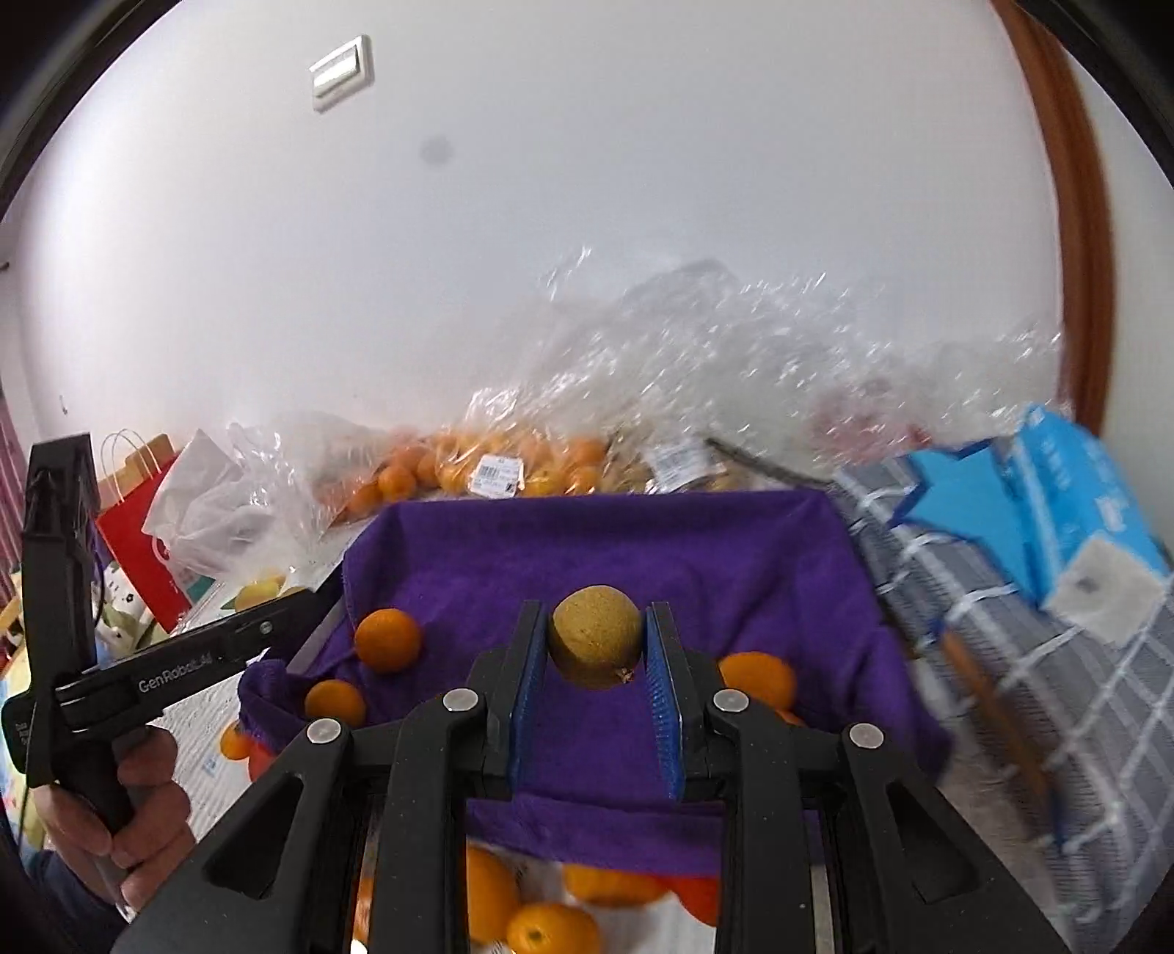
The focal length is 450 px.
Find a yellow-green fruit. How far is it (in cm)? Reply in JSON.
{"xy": [596, 634], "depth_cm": 10.6}
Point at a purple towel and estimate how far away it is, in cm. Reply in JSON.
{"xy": [752, 571], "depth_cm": 24.4}
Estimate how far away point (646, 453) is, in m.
0.35
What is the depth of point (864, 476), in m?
0.23
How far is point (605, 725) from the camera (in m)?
0.19
